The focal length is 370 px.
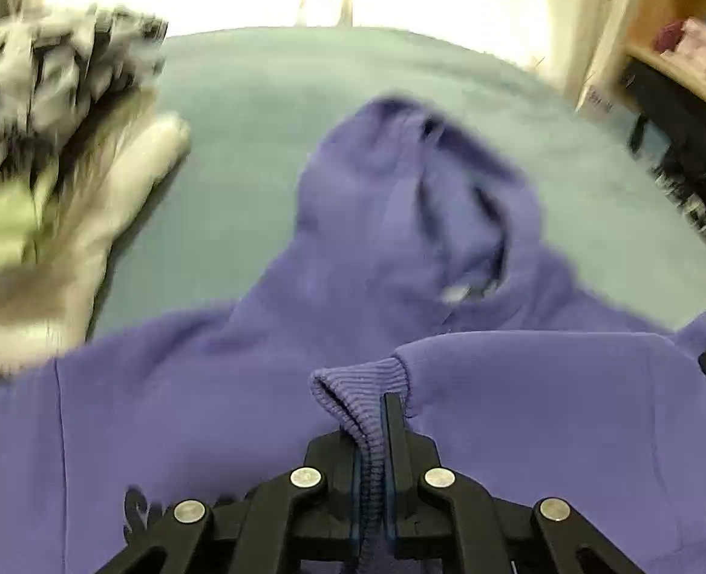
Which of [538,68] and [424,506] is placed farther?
[538,68]

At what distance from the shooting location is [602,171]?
1.564ft

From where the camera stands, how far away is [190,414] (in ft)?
0.556

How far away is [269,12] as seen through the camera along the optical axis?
0.845 meters

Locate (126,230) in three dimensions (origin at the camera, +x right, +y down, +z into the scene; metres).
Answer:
(-0.186, -0.049, 0.263)

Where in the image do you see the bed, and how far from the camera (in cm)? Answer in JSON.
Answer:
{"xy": [243, 101], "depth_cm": 43.2}

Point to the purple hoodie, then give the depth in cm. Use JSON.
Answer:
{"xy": [220, 360], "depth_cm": 19.0}

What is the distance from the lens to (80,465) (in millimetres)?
136

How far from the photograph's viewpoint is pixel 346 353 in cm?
20.1

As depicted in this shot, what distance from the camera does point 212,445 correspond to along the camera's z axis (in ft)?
0.529

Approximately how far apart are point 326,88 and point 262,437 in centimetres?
48.3

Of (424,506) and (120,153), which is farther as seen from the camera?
(120,153)

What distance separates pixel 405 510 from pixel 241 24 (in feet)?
3.882

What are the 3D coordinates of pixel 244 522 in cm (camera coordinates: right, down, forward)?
(-2.1, 4.4, 5.8)

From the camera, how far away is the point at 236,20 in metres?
0.841

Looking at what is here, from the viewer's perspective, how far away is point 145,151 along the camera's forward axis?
266 mm

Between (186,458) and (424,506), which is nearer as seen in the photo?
(424,506)

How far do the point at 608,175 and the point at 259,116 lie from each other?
52.1 centimetres

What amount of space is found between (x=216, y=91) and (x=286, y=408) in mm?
462
